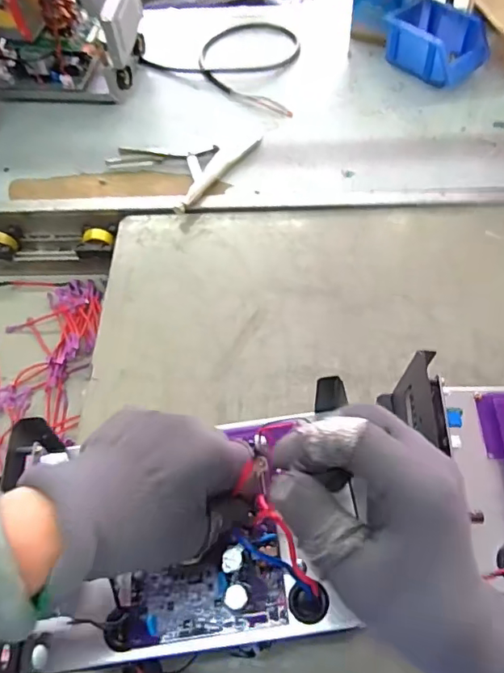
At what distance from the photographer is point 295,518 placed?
0.748 ft

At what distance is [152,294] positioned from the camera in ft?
2.053

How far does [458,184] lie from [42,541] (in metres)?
0.671

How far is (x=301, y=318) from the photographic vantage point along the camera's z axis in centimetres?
59.8

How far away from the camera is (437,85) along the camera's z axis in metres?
0.790

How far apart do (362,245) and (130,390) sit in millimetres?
341

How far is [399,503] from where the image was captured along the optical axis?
219 mm

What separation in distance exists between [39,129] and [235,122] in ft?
1.044

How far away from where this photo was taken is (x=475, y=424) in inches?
15.08

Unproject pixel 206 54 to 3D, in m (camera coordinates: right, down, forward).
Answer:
(-0.080, -0.498, 0.875)

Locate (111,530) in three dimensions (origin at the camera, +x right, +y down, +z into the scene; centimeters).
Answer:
(-6.6, 9.1, 23.6)

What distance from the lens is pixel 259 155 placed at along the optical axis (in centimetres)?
73.6

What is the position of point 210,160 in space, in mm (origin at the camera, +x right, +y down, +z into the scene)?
(-61, -257, 725)

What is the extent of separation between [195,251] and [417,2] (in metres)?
0.571

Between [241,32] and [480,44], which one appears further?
[241,32]

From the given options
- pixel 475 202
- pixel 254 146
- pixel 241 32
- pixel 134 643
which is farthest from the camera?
pixel 241 32

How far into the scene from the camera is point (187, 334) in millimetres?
593

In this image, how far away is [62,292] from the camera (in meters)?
0.718

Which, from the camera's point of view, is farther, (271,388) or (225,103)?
(225,103)

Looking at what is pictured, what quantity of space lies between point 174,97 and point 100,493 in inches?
29.68

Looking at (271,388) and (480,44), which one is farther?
(480,44)

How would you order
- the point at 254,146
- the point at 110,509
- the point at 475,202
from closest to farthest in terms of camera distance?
1. the point at 110,509
2. the point at 475,202
3. the point at 254,146

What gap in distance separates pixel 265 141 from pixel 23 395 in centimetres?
49.8
